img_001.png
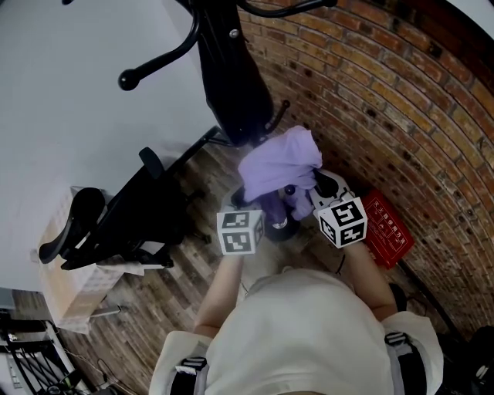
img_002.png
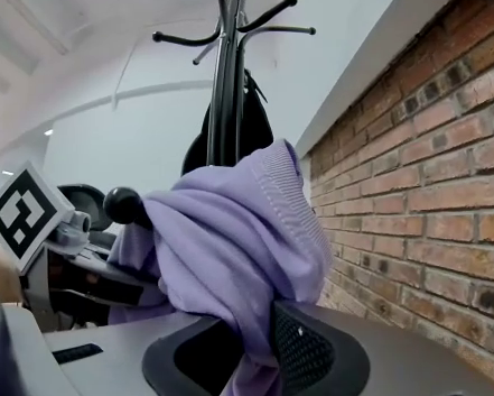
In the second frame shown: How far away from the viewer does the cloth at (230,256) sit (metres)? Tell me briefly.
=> Looks like 0.093 metres.
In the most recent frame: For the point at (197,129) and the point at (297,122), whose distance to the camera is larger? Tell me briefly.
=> The point at (197,129) lies farther out.
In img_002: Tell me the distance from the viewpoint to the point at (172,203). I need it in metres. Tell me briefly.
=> 0.106 metres or so.
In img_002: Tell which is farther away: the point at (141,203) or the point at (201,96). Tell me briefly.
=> Farther: the point at (201,96)
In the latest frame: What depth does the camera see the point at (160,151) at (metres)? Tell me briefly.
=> 1.202 metres or so.
